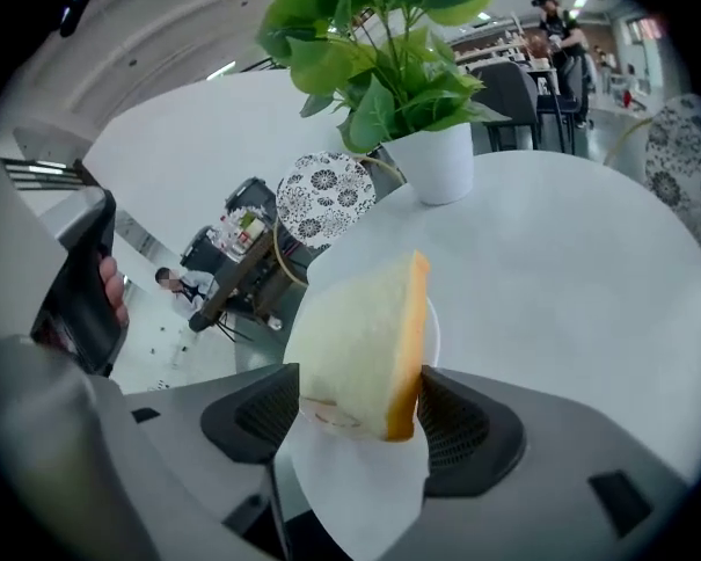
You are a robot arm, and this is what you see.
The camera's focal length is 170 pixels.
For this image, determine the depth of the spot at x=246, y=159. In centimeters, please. Approx. 203.7 centimeters.
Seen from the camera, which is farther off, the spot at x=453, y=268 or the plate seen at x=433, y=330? The spot at x=453, y=268.
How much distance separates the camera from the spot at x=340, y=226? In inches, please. Approx. 28.2 inches.
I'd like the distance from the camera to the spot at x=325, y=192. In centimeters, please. Approx. 66.9 centimeters.
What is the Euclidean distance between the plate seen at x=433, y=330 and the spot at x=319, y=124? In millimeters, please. Approx. 3644 millimeters.
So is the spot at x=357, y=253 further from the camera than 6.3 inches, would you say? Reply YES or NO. YES.
